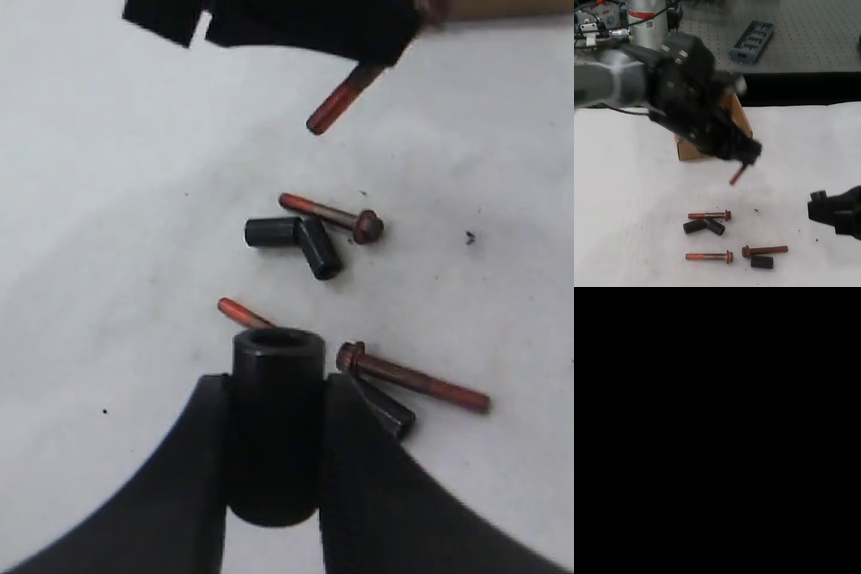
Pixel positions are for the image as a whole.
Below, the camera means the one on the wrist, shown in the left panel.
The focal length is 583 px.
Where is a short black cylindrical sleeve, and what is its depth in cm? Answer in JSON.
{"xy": [279, 424], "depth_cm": 10.5}
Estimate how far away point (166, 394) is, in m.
0.351
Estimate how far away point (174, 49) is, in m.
0.498
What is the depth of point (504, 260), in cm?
30.3
